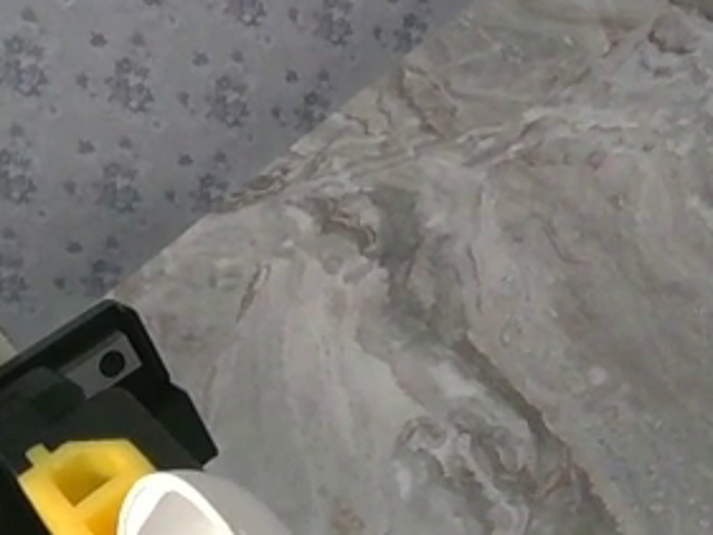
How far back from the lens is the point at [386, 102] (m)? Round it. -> Approximately 0.78 m.
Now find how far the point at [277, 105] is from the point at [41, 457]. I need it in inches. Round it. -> About 27 in.
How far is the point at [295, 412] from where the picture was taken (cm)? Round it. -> It's roughly 60 cm from the lens.
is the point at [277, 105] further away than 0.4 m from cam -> Yes
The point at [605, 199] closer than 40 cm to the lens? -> No
